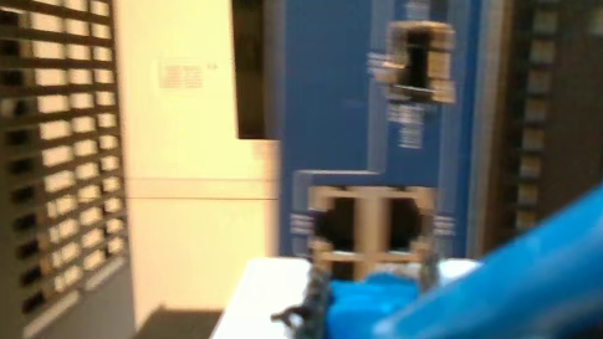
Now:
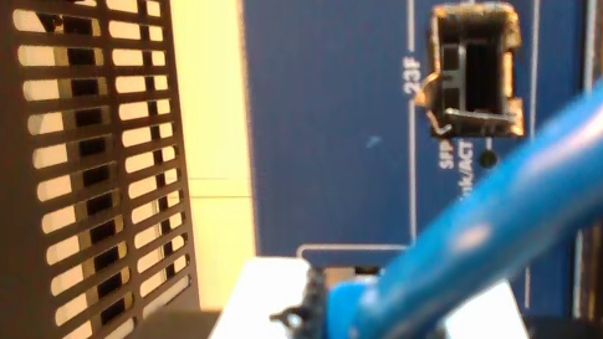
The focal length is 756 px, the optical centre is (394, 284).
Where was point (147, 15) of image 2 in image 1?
[93, 14]
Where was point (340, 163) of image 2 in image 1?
[325, 116]
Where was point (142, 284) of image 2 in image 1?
[86, 259]
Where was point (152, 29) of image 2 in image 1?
[97, 26]
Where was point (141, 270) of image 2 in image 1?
[84, 246]
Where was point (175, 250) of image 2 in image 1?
[110, 231]
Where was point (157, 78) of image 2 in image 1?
[100, 72]
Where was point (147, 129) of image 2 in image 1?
[92, 119]
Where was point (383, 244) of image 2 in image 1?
[350, 170]
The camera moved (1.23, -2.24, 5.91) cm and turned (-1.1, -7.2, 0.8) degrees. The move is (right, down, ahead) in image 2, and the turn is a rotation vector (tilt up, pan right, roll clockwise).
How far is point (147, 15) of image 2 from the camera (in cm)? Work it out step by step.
Match in image 1: (93, 14)
Lens distortion: small
With the camera's turn undone = (93, 14) rotated by (1.1, 7.2, -0.8) degrees = (193, 12)
Parallax in x = 193 - 147 = 46 px
Pixels from centre = 193 - 394 = -201 px
Depth = (focal length × move right - pixels from centre × move ahead) / parallax = (756 × 1.23 - (-201) × 5.91) / 46 = (929.88 - (-1187.91)) / 46 = 2117.79 / 46 = 46.0 cm
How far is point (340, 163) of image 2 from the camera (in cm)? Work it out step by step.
Match in image 1: (325, 116)
Lens distortion: small
With the camera's turn undone = (325, 116) rotated by (1.1, 7.2, -0.8) degrees = (418, 102)
Parallax in x = 418 - 340 = 78 px
Pixels from centre = 418 - 394 = 24 px
Depth = (focal length × move right - pixels from centre × move ahead) / parallax = (756 × 1.23 - 24 × 5.91) / 78 = (929.88 - 141.84) / 78 = 788.04 / 78 = 10.1 cm
